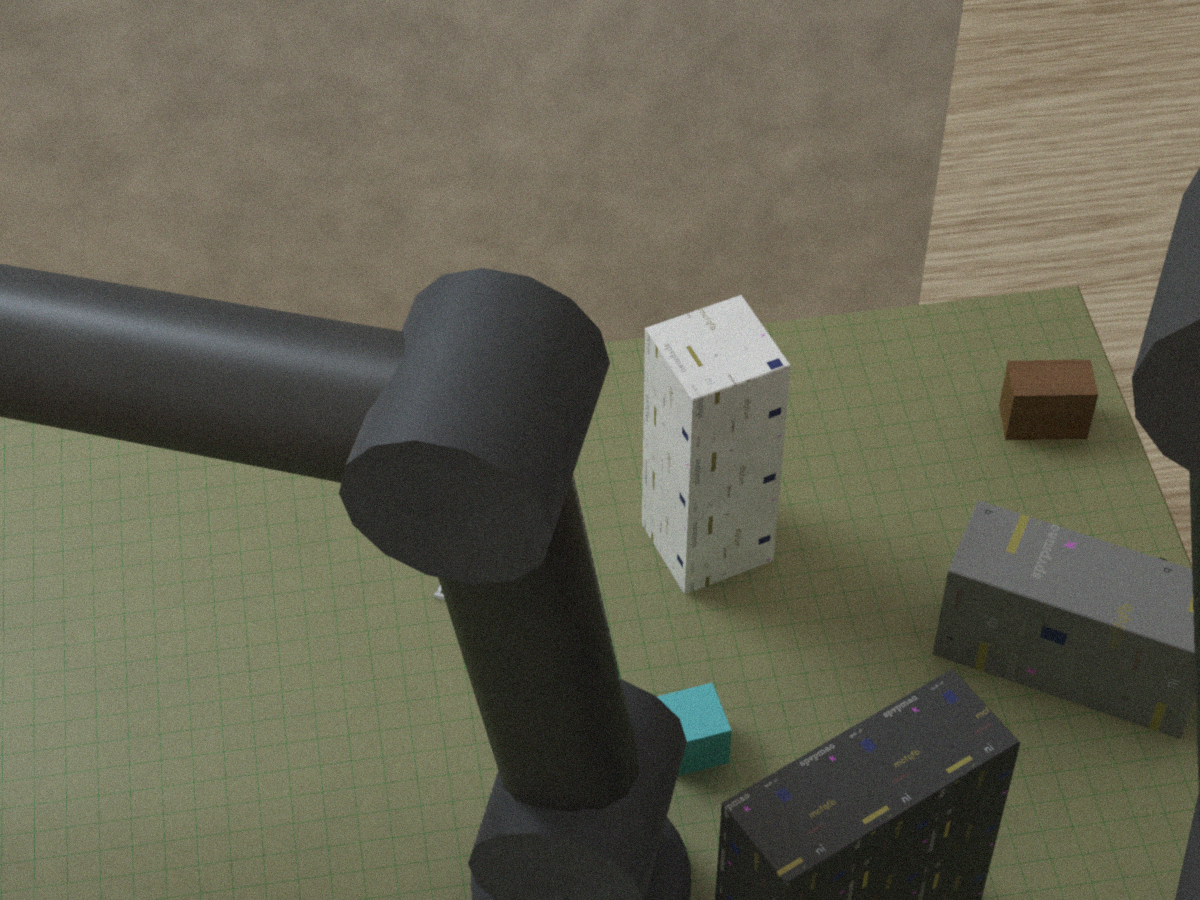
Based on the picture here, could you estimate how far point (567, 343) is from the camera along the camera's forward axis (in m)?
1.063

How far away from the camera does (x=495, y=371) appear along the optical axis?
1033 mm

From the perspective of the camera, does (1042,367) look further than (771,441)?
Yes

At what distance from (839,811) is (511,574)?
252mm

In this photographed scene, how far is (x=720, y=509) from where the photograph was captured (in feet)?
4.883

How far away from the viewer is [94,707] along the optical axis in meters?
1.486

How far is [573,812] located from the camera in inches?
49.08

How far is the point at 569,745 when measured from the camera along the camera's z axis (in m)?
1.205

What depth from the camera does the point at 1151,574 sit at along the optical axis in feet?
4.718

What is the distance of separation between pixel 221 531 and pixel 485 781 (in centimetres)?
27.3

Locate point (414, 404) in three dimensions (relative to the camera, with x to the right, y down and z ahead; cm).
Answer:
(-8.2, -2.0, 102.4)

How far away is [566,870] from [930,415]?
524 mm

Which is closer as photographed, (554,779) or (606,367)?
(606,367)

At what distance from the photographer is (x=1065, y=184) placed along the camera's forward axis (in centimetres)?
289.8

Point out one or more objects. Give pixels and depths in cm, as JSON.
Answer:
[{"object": "block", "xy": [1048, 399], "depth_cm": 159.6}, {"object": "cube", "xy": [701, 727], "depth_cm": 143.1}]

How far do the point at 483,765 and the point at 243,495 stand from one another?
0.279 metres

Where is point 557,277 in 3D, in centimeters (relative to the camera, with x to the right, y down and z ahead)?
(-3.9, -16.0, 215.0)

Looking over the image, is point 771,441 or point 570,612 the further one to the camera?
point 771,441
